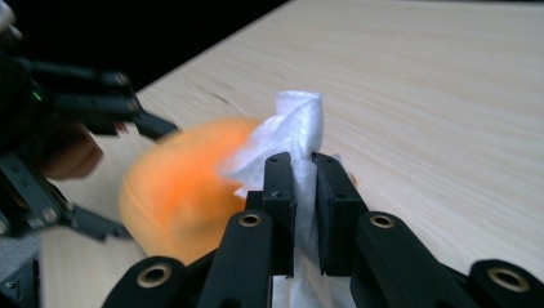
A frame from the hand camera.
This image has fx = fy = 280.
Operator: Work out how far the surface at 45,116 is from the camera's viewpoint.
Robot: approx. 170 millimetres
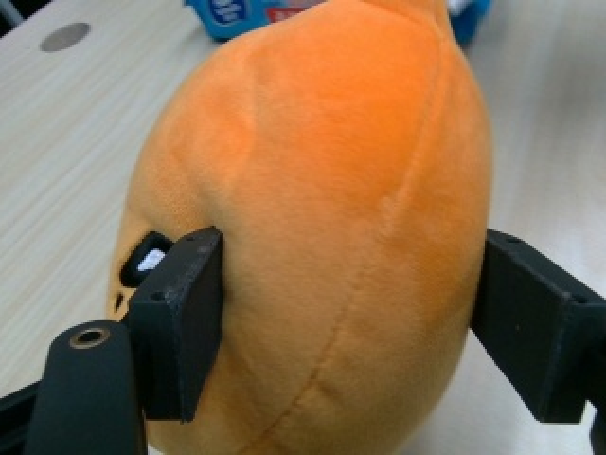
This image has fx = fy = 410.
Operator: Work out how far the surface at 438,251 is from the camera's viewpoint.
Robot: approx. 79 millimetres
